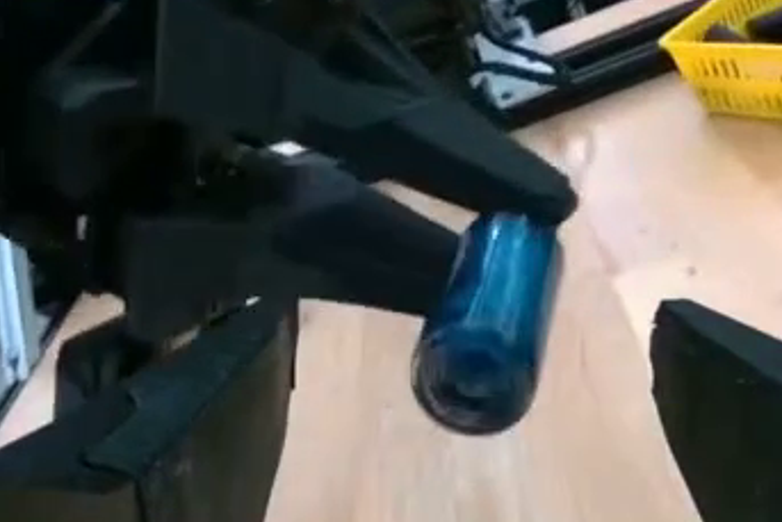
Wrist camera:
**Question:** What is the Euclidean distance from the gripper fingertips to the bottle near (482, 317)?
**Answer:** about 6 mm

